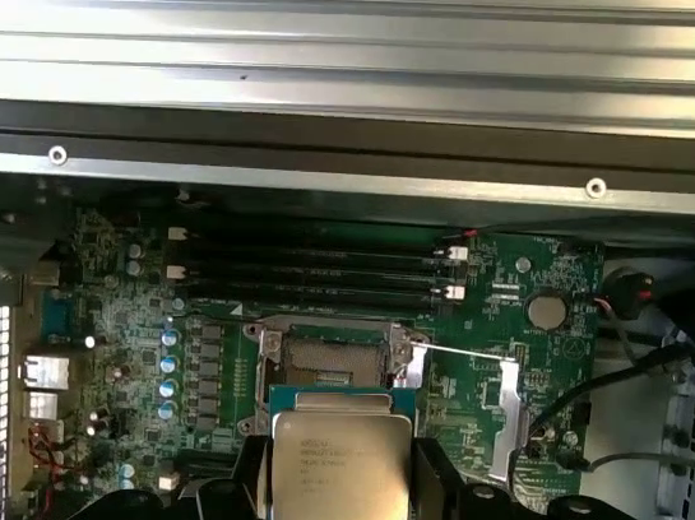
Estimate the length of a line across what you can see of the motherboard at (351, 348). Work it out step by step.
True size ≈ 29.0 cm
Endpoints: (72, 353), (593, 345)
Size in the image = √((593 - 72)² + (353 - 345)²) = 521 px
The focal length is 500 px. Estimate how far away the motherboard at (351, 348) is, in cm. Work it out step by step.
Depth = focal length · true size / size in the image = 500 · 29.0 / 521 = 27.8 cm
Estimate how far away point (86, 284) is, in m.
0.29
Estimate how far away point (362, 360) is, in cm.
27.9
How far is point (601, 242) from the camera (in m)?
0.27
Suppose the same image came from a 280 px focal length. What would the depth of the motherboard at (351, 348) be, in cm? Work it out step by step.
Depth = focal length · true size / size in the image = 280 · 29.0 / 521 = 15.6 cm
